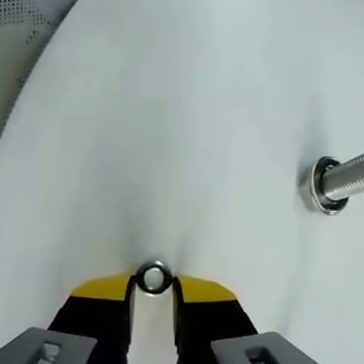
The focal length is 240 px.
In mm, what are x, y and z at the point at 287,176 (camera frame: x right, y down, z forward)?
(68, -3, 148)

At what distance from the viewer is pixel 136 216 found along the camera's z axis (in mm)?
131

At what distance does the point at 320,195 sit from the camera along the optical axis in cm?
13.3

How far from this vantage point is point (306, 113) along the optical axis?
162 millimetres

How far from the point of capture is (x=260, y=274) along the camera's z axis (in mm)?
132

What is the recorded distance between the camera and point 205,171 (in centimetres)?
14.1

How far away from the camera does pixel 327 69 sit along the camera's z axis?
7.07 inches

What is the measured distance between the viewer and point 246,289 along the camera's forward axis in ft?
0.42

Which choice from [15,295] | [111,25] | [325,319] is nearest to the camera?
[15,295]

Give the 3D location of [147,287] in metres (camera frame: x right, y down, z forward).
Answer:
(-0.017, 0.056, 0.121)

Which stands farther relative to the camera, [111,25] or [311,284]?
[111,25]

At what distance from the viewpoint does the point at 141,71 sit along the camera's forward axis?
0.498ft

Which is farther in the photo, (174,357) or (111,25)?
(111,25)

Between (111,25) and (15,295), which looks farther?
(111,25)

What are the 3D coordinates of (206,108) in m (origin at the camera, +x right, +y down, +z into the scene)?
(0.017, -0.046, 0.151)

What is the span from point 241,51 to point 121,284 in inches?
6.98

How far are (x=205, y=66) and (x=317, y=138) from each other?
97mm

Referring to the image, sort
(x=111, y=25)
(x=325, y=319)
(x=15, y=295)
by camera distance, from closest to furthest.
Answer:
1. (x=15, y=295)
2. (x=325, y=319)
3. (x=111, y=25)

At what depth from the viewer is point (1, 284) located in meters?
0.11

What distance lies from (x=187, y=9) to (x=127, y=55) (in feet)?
0.25

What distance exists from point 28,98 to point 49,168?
58mm

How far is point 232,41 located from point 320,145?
0.341 ft
